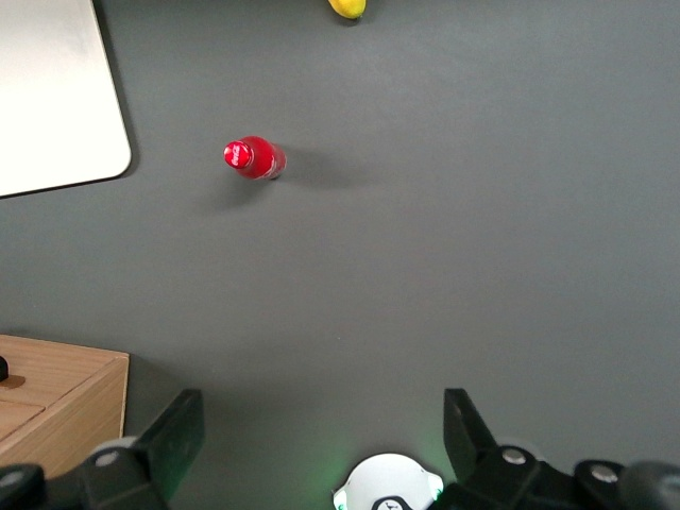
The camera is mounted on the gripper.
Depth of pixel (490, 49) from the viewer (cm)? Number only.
58.7
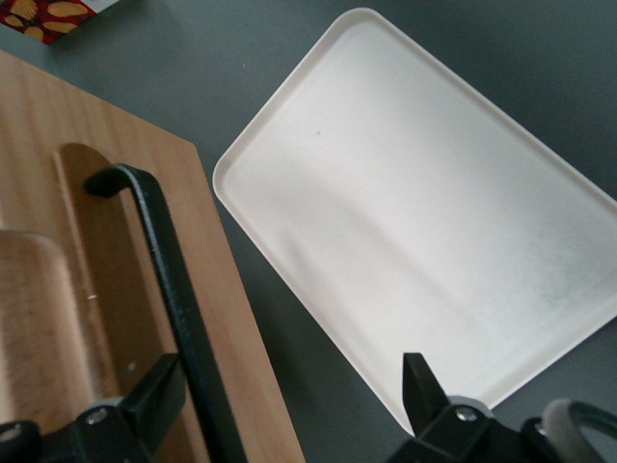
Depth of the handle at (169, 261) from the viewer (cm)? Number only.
15.4
